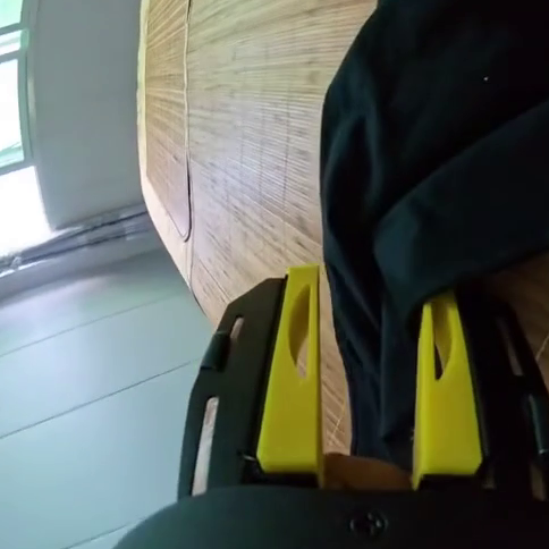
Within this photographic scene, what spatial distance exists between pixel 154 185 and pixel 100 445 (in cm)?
102.8

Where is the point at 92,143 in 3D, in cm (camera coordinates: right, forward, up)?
(-121.3, 184.4, 80.4)

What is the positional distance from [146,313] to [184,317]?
24.2 centimetres

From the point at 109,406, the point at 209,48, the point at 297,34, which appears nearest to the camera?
the point at 297,34

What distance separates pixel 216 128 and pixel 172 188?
0.419 m

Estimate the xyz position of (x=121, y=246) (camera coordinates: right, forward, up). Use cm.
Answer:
(-111.3, 223.6, 19.3)

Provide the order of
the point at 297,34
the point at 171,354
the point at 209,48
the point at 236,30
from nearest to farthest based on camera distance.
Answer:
the point at 297,34, the point at 236,30, the point at 209,48, the point at 171,354

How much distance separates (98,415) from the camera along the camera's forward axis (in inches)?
49.38

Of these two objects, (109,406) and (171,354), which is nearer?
(109,406)

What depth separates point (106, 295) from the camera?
1993mm

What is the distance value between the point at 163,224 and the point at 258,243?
75.2cm

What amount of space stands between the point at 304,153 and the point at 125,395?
144.4cm

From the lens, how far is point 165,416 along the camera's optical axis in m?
1.267

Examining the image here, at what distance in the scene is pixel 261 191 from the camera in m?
0.389

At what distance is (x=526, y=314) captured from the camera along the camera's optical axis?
5.23 inches

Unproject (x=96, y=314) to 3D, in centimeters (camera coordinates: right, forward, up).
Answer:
(-108.8, 183.0, -23.3)

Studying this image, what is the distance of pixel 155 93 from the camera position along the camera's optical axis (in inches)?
36.21

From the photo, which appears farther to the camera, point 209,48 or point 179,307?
point 179,307

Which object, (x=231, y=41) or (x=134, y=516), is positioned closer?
(x=231, y=41)

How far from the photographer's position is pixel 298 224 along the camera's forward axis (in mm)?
329

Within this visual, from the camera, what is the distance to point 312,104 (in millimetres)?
261

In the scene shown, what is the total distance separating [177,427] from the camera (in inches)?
48.19

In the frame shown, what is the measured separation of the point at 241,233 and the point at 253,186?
96 mm
